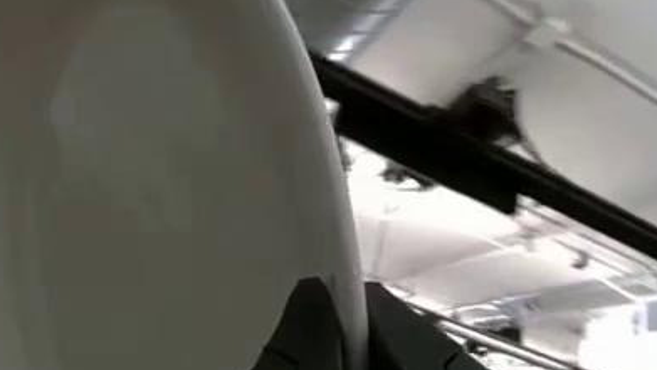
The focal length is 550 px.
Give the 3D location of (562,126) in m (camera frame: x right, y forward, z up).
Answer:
(1.033, 2.473, 0.254)

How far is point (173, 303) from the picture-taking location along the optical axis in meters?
0.160

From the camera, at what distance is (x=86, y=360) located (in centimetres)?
17.7

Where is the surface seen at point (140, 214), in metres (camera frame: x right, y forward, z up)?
(-0.058, 0.166, -0.009)

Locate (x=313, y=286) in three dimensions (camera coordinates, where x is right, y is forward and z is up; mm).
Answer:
(-3, 98, -18)

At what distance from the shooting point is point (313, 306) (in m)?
0.089

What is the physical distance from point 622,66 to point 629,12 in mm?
243

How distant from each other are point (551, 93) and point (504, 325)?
236.1cm

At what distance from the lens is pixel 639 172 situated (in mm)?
2592

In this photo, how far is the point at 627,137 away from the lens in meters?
2.432

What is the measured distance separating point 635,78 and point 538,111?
386 mm

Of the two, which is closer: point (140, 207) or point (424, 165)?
point (140, 207)

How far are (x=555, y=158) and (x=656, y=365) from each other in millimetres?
1909

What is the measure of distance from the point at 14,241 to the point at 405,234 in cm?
343.5

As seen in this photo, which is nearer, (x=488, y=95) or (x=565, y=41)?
(x=488, y=95)

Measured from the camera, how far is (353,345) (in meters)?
0.080

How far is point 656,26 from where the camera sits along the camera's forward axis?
1.999 metres

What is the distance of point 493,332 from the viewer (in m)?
4.145

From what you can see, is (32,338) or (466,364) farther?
(32,338)

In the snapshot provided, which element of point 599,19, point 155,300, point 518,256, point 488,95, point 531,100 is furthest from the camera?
point 518,256

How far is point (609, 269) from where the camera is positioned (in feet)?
11.458

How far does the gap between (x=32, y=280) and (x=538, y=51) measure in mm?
2264

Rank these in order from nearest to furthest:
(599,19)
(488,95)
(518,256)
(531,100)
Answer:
(488,95) → (599,19) → (531,100) → (518,256)
